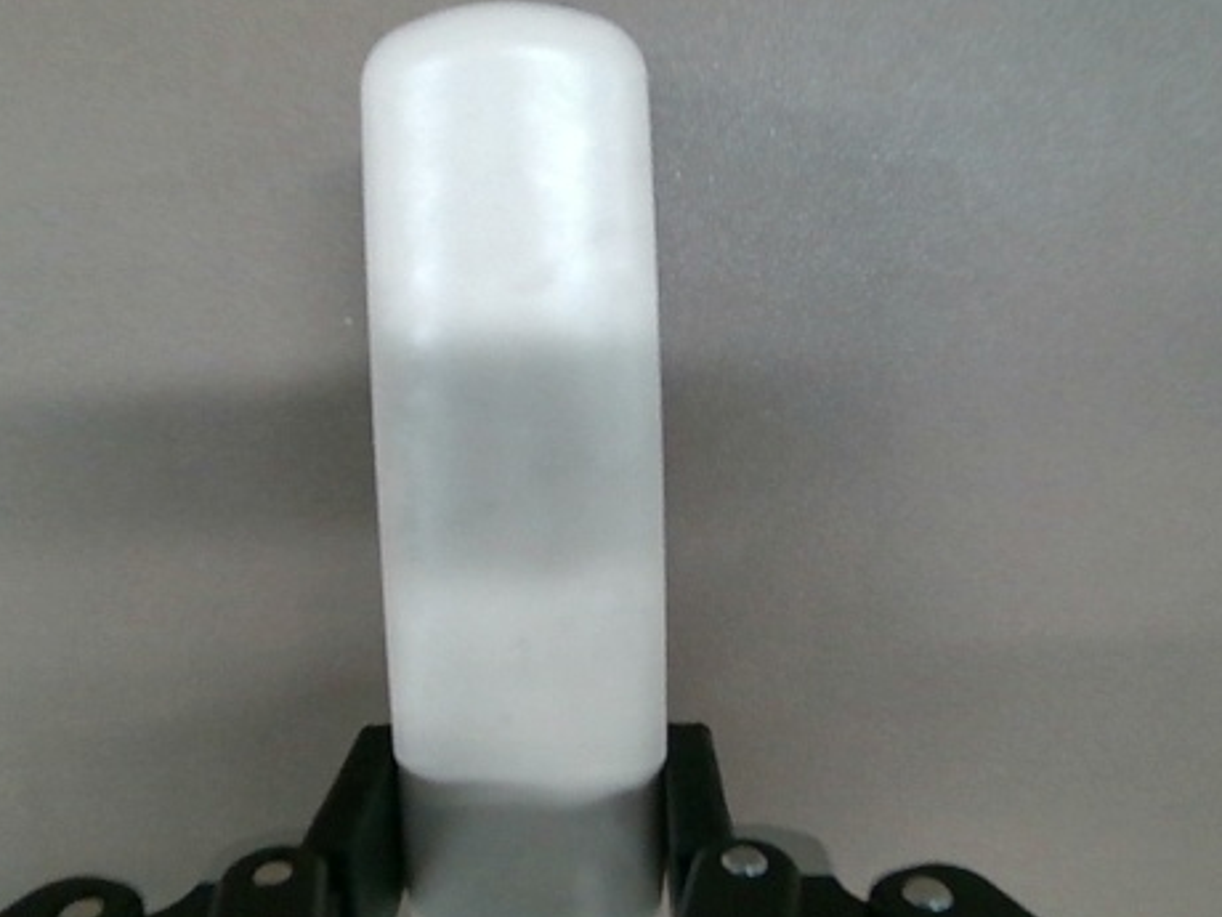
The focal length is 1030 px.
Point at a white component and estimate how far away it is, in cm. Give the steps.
Position in the image: (508, 182)
Endpoints: (380, 526), (661, 516)
Size in the image = √((661 − 380)² + (526 − 516)²) = 281 px
Real size ≈ 3.9 cm
Depth = focal length × real size ÷ size in the image = 1030 × 3.9 ÷ 281 = 14.3 cm
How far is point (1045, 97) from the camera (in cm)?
18.3
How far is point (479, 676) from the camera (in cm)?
13.6
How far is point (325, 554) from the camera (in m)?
0.197
